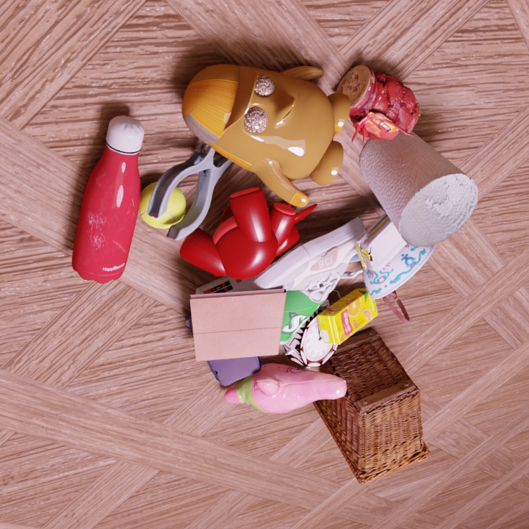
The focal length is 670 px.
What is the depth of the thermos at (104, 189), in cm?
89.1
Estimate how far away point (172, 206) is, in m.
0.902
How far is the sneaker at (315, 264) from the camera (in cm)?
107.6
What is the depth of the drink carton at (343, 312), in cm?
123.7
